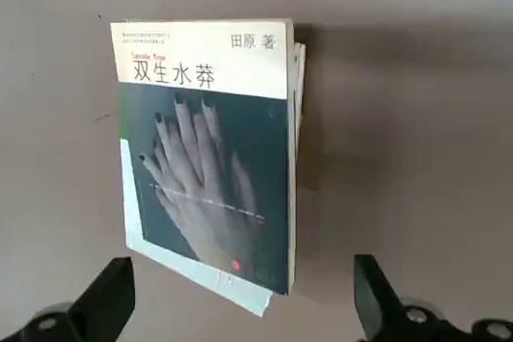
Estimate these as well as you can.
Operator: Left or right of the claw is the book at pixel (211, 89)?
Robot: left
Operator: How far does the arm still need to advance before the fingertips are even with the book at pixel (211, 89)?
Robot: 13.2 centimetres
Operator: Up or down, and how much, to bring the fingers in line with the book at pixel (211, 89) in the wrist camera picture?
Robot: 6.8 centimetres up
